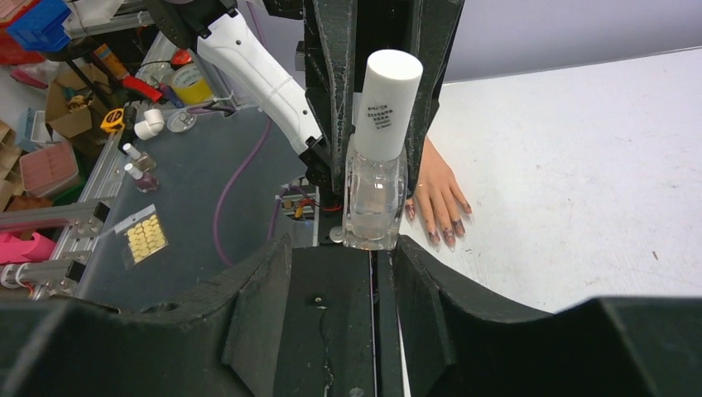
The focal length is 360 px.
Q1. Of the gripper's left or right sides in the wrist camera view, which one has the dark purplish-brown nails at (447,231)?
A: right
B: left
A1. A

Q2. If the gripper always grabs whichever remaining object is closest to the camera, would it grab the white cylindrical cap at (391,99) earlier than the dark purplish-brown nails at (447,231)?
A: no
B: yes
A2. B

